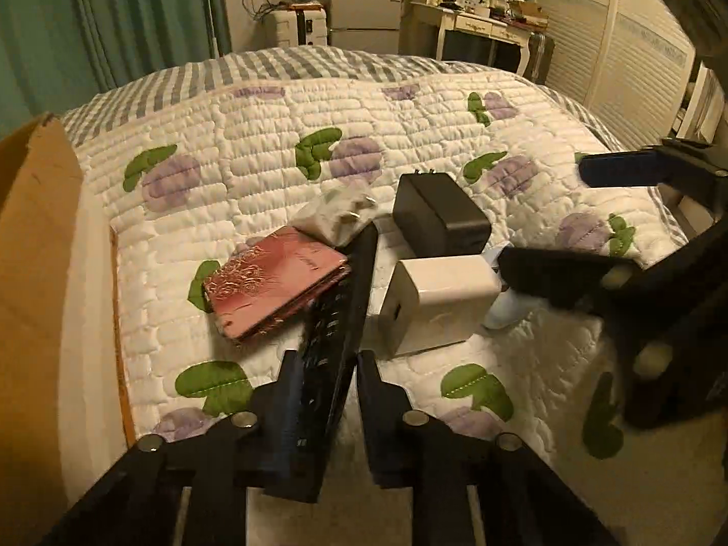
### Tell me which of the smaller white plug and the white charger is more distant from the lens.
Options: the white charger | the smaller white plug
the smaller white plug

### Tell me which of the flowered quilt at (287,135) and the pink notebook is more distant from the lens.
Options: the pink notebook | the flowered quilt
the flowered quilt

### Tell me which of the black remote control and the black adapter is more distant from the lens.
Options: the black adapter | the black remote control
the black adapter

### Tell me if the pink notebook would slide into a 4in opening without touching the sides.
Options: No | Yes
Yes

